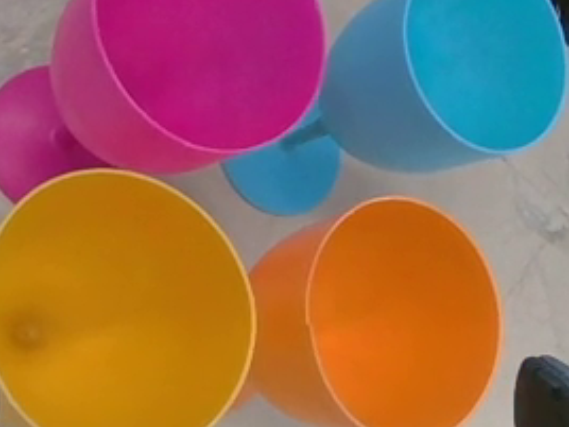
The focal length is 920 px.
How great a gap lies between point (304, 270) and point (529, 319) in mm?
304

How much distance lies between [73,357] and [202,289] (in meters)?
0.089

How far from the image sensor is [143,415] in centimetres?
29.1

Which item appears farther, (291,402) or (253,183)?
(253,183)

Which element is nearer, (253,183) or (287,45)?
(287,45)

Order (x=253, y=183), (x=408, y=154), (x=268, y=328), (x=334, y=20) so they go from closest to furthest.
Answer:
(x=268, y=328) < (x=408, y=154) < (x=253, y=183) < (x=334, y=20)

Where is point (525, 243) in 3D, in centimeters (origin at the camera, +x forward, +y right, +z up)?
(56.6, 15.0, -1.9)

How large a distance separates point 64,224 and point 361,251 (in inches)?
4.57

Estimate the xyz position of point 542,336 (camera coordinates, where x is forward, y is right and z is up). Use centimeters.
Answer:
(56.2, 16.0, -7.6)

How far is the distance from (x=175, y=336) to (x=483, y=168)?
0.303 meters

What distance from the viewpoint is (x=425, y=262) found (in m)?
0.344

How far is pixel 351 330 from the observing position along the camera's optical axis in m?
0.385

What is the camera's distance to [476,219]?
0.551m

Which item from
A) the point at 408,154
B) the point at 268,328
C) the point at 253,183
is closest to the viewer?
the point at 268,328

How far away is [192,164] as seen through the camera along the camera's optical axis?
0.296m

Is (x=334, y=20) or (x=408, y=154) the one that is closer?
(x=408, y=154)

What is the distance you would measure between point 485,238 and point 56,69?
1.043 ft

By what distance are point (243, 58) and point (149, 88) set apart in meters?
0.059

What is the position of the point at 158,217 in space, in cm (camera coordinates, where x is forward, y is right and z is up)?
(28.7, -4.0, -0.1)

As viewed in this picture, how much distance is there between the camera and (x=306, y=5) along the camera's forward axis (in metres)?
0.315

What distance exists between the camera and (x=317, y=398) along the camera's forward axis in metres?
0.296

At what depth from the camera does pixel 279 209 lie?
482 millimetres

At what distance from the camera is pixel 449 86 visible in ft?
1.350
